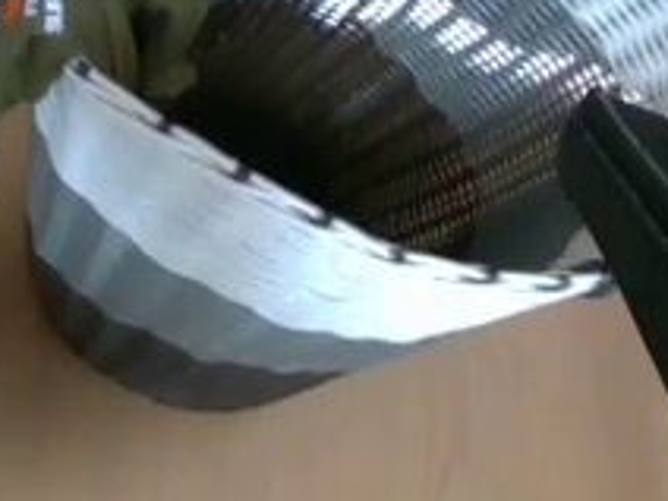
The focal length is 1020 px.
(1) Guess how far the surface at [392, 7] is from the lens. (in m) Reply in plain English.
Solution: From the look of it, the surface at [392, 7] is 0.835 metres from the camera.
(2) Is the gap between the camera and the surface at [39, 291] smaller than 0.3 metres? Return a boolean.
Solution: False
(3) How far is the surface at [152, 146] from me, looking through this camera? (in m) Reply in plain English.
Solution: In this image, the depth of the surface at [152, 146] is roughly 0.452 metres.
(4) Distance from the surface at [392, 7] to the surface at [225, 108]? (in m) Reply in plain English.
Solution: The distance of the surface at [225, 108] from the surface at [392, 7] is about 0.189 metres.
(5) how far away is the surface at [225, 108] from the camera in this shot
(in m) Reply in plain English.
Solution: From the lens, the surface at [225, 108] is about 0.936 metres away.
